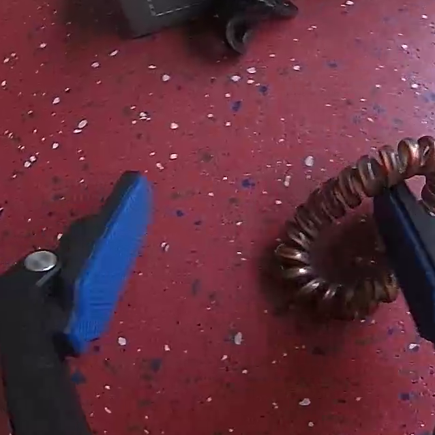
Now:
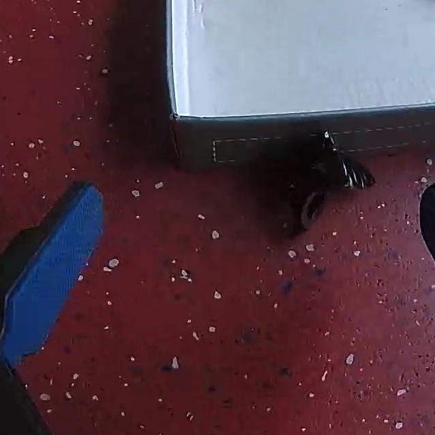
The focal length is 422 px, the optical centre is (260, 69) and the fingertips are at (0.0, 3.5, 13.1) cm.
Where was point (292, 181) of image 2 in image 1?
[216, 12]
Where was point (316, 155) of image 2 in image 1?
out of view
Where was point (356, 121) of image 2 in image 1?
out of view
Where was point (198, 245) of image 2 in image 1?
[152, 89]
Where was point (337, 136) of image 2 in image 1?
out of view
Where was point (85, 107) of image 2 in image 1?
[47, 18]
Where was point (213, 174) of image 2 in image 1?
[156, 33]
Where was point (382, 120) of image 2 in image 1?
out of view
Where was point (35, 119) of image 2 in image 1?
[6, 40]
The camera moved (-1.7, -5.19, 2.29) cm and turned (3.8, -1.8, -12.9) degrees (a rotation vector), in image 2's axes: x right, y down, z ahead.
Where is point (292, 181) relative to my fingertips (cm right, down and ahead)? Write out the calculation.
Match in image 1: (216, 12)
Lens distortion: small
Without the rotation = (216, 12) rotated by (-3.8, 1.8, 12.9) degrees = (240, 33)
Disparity in y = 33 - 181 = -148 px
Pixels from centre = 33 - 69 = -36 px
Depth = (focal length × move down - pixels from centre × move ahead) / disparity = (422 × (-5.19) - (-36) × 2.29) / (-148) = (-2190.18 - (-82.44)) / (-148) = -2107.74 / (-148) = 14.2 cm
Right of the camera = (x - centre x) × depth / focal length = (292 - 260) × 14.2 / 422 = 1.1 cm
Down from the camera = (y - centre y) × depth / focal length = (181 - 69) × 14.2 / 422 = 3.8 cm
From the fingertips = (right, down, depth) - fingertips = (1.1, 3.8, 14.2) - (0.0, 3.5, 13.1) = (1.1, 0.3, 1.1) cm
Between the fingers? maybe
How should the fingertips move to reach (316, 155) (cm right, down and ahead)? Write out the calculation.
Match in image 1: out of view, so can't triangulate
Depth ≈ 14.0 cm
Right of the camera = (x - centre x) × depth / focal length = (316 - 260) × 14.0 / 422 = 1.9 cm
Down from the camera = (y - centre y) × depth / focal length = (155 - 69) × 14.0 / 422 = 2.9 cm
From the fingertips = (right, down, depth) - fingertips = (1.9, 2.9, 14.0) - (0.0, 3.5, 13.1) = (1.9, -0.6, 0.9) cm
Between the fingers? maybe
